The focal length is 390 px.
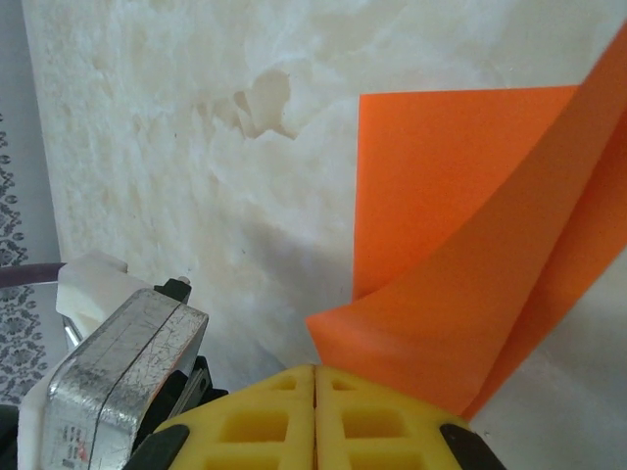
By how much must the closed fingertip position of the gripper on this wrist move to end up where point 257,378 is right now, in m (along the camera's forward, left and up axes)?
(0.112, 0.031, -0.039)

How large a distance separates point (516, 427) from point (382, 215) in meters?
0.071

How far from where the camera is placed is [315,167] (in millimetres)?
145

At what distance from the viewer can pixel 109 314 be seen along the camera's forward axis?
0.116 meters

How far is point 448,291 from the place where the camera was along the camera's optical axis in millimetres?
99

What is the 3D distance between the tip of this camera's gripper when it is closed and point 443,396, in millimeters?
43

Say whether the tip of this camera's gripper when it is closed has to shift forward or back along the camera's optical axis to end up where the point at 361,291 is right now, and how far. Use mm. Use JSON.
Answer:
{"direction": "forward", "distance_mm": 43}

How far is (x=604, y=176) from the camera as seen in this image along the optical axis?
77 millimetres

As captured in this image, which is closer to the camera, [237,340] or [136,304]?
[136,304]

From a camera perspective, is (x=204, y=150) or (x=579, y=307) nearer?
(x=579, y=307)

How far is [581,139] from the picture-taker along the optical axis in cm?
7.9

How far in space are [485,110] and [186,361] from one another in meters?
0.108

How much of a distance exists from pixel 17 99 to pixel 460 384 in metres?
0.679

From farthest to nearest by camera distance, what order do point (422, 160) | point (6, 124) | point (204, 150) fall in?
point (6, 124)
point (204, 150)
point (422, 160)

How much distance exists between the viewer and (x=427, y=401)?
0.402 ft

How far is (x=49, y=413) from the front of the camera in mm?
91

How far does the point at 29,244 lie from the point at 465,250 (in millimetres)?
696

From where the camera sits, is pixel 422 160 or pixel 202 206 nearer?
pixel 422 160

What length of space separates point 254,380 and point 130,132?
7.79 inches

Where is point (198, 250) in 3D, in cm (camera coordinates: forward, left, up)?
(23.0, 6.9, -0.7)

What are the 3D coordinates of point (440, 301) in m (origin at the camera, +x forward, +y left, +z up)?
(0.100, -0.033, -0.016)

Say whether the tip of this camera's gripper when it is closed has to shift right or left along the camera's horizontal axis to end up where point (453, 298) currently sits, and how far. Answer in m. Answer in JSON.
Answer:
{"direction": "right", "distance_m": 0.035}

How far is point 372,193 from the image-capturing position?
0.126 meters

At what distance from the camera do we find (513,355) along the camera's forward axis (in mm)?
100

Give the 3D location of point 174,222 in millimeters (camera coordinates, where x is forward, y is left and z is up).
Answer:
(248, 90, 11)

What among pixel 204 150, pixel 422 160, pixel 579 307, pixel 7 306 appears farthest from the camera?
pixel 7 306
